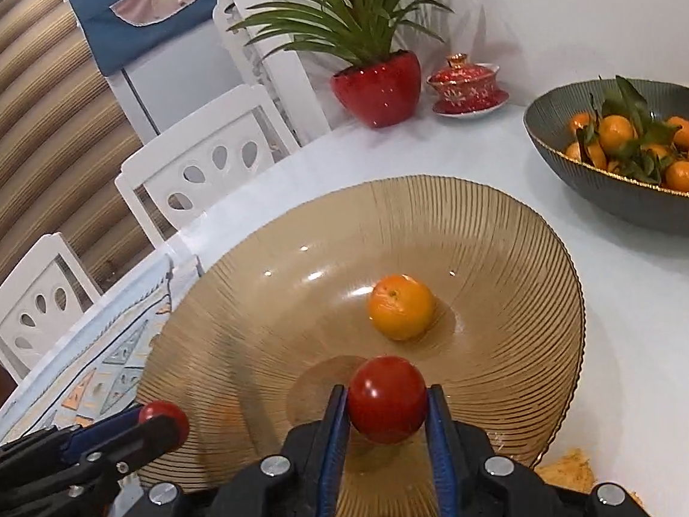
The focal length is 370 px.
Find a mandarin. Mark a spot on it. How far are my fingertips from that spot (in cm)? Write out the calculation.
Where the fingertips would meet: pixel (387, 407), depth ~ 12.9 cm
Mandarin: pixel (402, 307), depth ~ 23.7 cm
Forward = object depth - fingertip depth = 23.7 - 12.9 = 10.8 cm
Right of the fingertips ~ 1.0 cm
Down from the fingertips ~ -3.5 cm
Total distance = sqrt(forward**2 + right**2 + down**2) = sqrt(10.8**2 + 1.0**2 + (-3.5)**2) = 11.4 cm
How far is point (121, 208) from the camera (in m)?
1.47
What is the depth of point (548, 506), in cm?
6.3
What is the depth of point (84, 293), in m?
0.67
